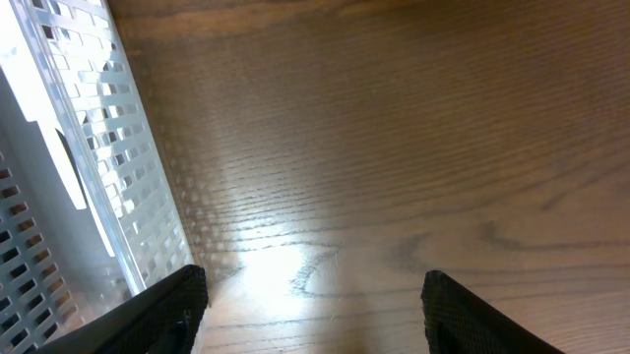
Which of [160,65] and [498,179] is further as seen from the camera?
[498,179]

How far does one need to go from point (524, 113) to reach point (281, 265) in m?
0.231

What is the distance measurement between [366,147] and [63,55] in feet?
0.629

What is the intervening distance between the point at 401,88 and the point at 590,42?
141 mm

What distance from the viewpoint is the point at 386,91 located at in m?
0.237

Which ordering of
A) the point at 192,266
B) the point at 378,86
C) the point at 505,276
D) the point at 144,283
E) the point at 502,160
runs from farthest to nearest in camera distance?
the point at 505,276 → the point at 502,160 → the point at 378,86 → the point at 144,283 → the point at 192,266

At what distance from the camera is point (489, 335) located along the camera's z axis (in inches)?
2.41

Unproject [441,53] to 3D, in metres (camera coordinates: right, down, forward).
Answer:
(0.094, -0.088, 0.230)

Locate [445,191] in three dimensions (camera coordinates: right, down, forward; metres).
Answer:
(0.109, 0.013, 0.261)

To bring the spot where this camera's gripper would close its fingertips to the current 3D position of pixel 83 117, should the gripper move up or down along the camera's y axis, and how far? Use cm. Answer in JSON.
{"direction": "up", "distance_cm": 6.4}

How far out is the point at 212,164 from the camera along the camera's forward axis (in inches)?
9.73

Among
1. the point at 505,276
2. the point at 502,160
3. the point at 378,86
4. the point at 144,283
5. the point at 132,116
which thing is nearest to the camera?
the point at 144,283

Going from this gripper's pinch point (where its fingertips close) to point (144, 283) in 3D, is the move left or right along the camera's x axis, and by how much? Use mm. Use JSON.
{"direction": "left", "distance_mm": 94}

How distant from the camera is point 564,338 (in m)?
0.312

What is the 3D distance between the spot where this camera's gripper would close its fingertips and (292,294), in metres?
0.203

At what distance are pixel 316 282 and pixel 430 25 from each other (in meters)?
0.224

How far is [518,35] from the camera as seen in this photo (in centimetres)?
22.9

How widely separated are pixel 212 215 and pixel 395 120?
0.163m

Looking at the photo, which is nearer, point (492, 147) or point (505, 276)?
point (492, 147)

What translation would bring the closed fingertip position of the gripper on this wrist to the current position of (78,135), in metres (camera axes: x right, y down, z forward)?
(-0.109, -0.054, 0.053)

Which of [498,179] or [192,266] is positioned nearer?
[192,266]

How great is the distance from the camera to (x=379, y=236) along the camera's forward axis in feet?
0.889

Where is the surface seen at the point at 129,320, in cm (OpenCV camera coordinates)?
(-3.5, 2.8, 6.0)

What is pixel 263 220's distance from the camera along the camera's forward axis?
262 millimetres

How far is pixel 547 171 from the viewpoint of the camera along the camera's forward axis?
260 millimetres

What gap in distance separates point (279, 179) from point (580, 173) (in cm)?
24.8

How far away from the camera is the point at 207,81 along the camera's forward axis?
23.0 centimetres
